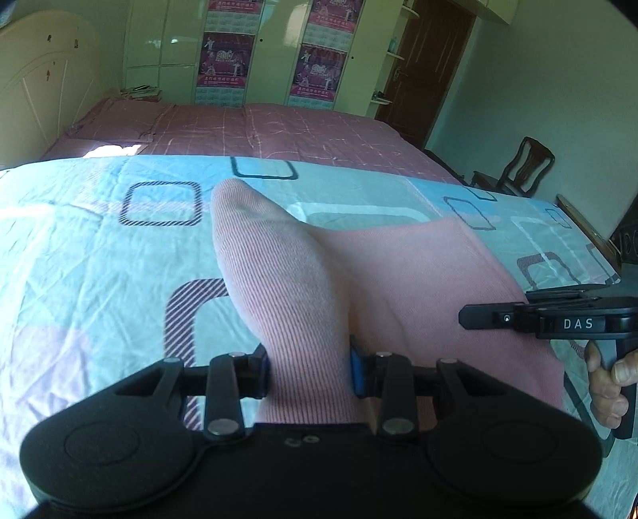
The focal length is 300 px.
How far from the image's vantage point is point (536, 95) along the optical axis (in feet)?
6.053

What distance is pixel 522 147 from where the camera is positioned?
209.1cm

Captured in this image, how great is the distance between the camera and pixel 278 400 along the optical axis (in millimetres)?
105

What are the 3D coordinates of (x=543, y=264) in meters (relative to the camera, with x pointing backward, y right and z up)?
(-0.507, 0.506, 0.014)

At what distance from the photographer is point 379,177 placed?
0.556 m

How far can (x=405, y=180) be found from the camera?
584mm

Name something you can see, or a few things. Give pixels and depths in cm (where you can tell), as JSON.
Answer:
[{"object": "pink knit garment", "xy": [399, 288]}, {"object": "patterned bed sheet", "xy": [100, 260], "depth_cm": 25.3}]

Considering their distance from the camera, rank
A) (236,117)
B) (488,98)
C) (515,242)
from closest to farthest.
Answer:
(515,242), (236,117), (488,98)

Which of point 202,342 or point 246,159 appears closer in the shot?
point 202,342

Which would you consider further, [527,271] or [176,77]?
[176,77]

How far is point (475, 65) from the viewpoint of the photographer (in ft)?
8.048

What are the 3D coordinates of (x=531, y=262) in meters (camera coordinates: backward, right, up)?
(-0.498, 0.458, 0.018)

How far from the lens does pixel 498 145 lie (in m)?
2.428

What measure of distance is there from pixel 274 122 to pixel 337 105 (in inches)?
48.57

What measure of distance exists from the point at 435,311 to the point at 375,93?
3.019m

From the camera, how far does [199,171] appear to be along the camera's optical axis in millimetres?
423

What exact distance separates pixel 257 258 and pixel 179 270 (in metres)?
0.158

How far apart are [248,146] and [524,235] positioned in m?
1.089
